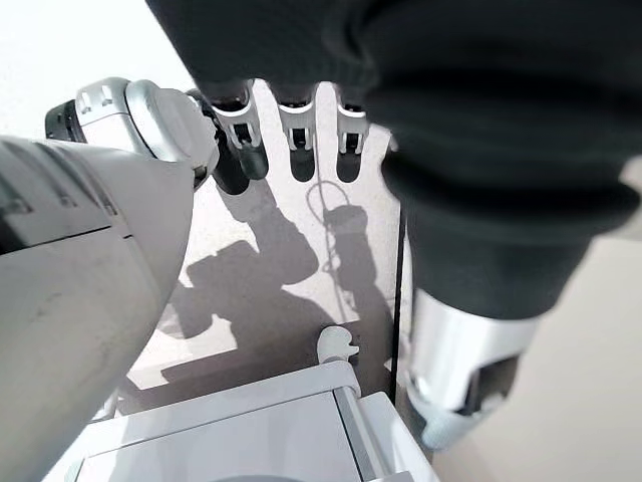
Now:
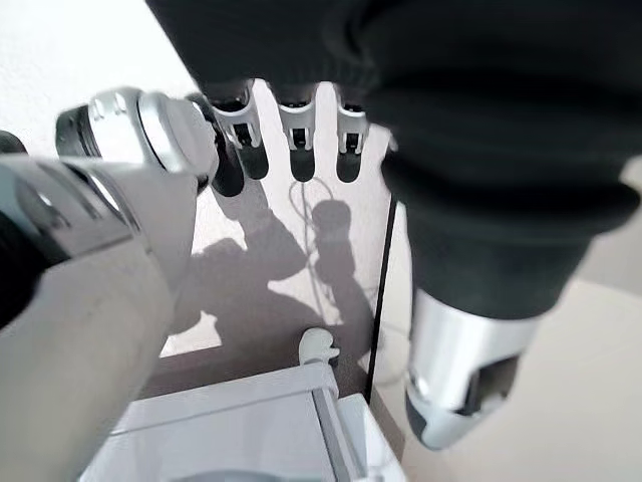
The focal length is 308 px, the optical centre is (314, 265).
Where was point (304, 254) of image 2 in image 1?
[316, 251]
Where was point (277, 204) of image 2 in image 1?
[286, 206]
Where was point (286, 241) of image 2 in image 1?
[297, 239]
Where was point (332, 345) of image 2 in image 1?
[351, 343]
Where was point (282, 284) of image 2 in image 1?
[297, 285]
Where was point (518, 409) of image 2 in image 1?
[555, 400]
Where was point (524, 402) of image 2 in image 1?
[562, 392]
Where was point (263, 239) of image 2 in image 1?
[273, 239]
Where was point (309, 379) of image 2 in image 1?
[329, 378]
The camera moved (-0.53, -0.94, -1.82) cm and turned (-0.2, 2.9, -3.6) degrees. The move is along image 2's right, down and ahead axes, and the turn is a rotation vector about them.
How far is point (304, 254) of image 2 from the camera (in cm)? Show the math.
In image 1: (316, 251)
Lens distortion: small
Corrected for the turn = (316, 251) rotated by (0.2, -2.9, 3.6) degrees = (301, 250)
Parallax in y = 250 - 254 = -4 px, too small to triangulate
Depth ~ 77.0 cm
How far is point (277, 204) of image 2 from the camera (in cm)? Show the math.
In image 1: (286, 206)
Lens distortion: small
Corrected for the turn = (286, 206) rotated by (0.2, -2.9, 3.6) degrees = (274, 202)
Parallax in x = 274 - 277 = -3 px, too small to triangulate
Depth ~ 71.6 cm
